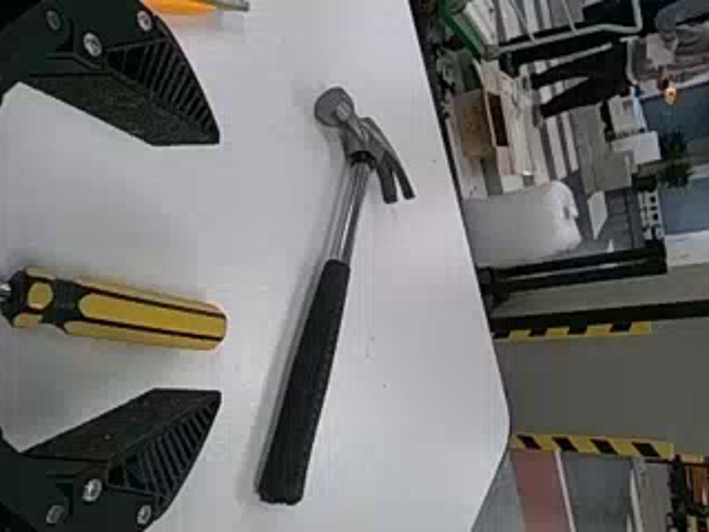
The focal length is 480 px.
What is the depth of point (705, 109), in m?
11.165
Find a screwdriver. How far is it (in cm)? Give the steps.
Location: (105, 311)
Opposite edges: (102, 337), (110, 285)
Size in pixels = sqrt((110 - 102)^2 + (337 - 285)^2) = 53 px
True size ≈ 1.9 cm
Depth = focal length * true size / size in pixels = 480 * 1.9 / 53 = 17.2 cm
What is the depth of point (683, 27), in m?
3.441
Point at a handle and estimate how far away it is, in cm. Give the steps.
Location: (300, 415)
Opposite edges: (277, 502), (337, 261)
Size in pixels = sqrt((337 - 277)^2 + (502 - 261)^2) = 248 px
True size ≈ 13.2 cm
Depth = focal length * true size / size in pixels = 480 * 13.2 / 248 = 25.5 cm
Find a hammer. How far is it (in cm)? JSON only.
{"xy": [368, 149], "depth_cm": 33.1}
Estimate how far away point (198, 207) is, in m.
0.233
